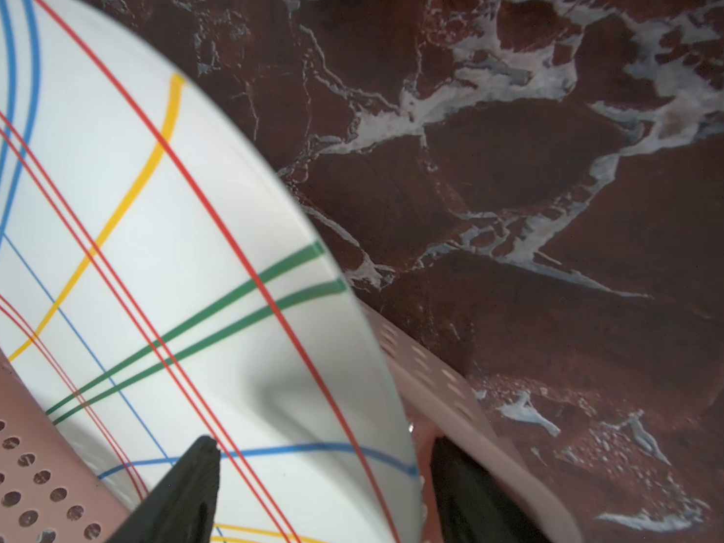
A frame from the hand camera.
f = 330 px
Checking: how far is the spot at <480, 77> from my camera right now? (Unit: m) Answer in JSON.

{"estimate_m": 0.152}

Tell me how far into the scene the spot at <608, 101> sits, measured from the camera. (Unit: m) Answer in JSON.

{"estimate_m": 0.147}

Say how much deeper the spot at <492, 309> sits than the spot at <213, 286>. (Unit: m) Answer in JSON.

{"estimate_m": 0.072}

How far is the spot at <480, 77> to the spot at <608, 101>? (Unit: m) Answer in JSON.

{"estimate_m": 0.051}

